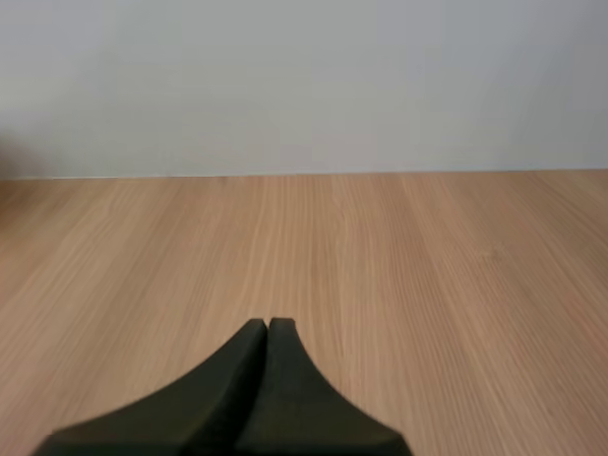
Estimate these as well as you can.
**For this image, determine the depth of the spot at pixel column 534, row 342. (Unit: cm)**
Around 27.1 cm.

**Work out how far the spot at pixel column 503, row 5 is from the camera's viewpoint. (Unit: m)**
The camera is 0.386 m from the spot at pixel column 503, row 5.

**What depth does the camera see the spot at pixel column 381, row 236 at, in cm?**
It's about 38.4 cm away.

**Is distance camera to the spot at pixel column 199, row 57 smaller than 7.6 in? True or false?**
false

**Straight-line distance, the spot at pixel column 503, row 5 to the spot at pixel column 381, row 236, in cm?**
Close to 26.3 cm.

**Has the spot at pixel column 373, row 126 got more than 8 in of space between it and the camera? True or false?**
true

